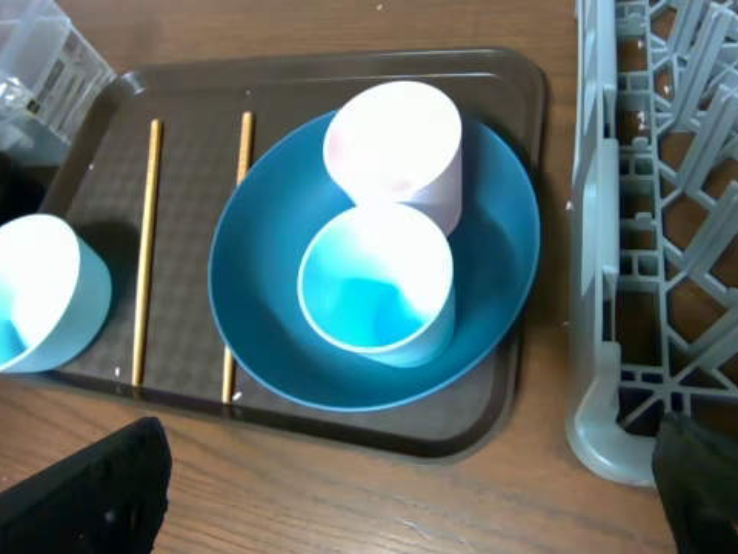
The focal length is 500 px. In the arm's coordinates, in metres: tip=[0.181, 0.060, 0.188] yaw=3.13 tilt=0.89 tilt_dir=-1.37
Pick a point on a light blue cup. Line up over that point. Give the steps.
Light blue cup: at (26, 299)
Going straight down, the gripper lands at: (491, 489)
Error right in the image ≈ -0.355 m
Error up in the image ≈ 0.138 m
Image right, in the arm's axes = (cos(yaw), sin(yaw)) = (cos(3.13), sin(3.13)) = (-1.000, 0.012)
Image up, in the arm's axes = (-sin(yaw), cos(yaw)) = (-0.012, -1.000)
Move = error right * image right + error up * image up = -0.355 * (-1.000, 0.012) + 0.138 * (-0.012, -1.000) = (0.353, -0.142) m
Target = tip + move = (0.181, 0.060) + (0.353, -0.142) = (0.534, -0.082) m
Length of the move = sqrt(0.353^2 + (-0.142)^2) = 0.380 m
Lined up to begin with (within 0.02 m)? 0.380 >= 0.02, so no
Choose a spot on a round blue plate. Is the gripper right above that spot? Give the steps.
Round blue plate: at (289, 199)
Going straight down, the gripper lands at: (491, 489)
Error right in the image ≈ -0.123 m
Error up in the image ≈ 0.185 m
Image right, in the arm's axes = (cos(yaw), sin(yaw)) = (cos(3.13), sin(3.13)) = (-1.000, 0.012)
Image up, in the arm's axes = (-sin(yaw), cos(yaw)) = (-0.012, -1.000)
Move = error right * image right + error up * image up = -0.123 * (-1.000, 0.012) + 0.185 * (-0.012, -1.000) = (0.121, -0.186) m
Target = tip + move = (0.181, 0.060) + (0.121, -0.186) = (0.302, -0.126) m
Length of the move = sqrt(0.121^2 + (-0.186)^2) = 0.222 m
Lined up (within 0.02 m)? 0.222 >= 0.02, so no
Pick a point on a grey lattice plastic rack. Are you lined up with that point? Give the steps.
Grey lattice plastic rack: at (734, 205)
Going straight down, the gripper lands at: (491, 489)
Error right in the image ≈ 0.127 m
Error up in the image ≈ 0.119 m
Image right, in the arm's axes = (cos(yaw), sin(yaw)) = (cos(3.13), sin(3.13)) = (-1.000, 0.012)
Image up, in the arm's axes = (-sin(yaw), cos(yaw)) = (-0.012, -1.000)
Move = error right * image right + error up * image up = 0.127 * (-1.000, 0.012) + 0.119 * (-0.012, -1.000) = (-0.128, -0.117) m
Target = tip + move = (0.181, 0.060) + (-0.128, -0.117) = (0.053, -0.057) m
Length of the move = sqrt((-0.128)^2 + (-0.117)^2) = 0.173 m
Lined up (within 0.02 m)? 0.173 >= 0.02, so no
